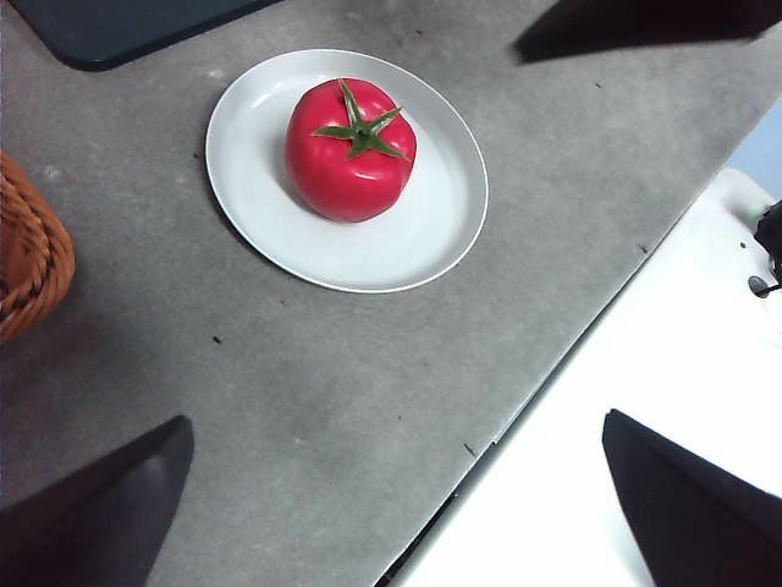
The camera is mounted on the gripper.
the plate at (x=246, y=159), width
[millimeters] A rough figure will do. Format: JSON
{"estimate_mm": 188}
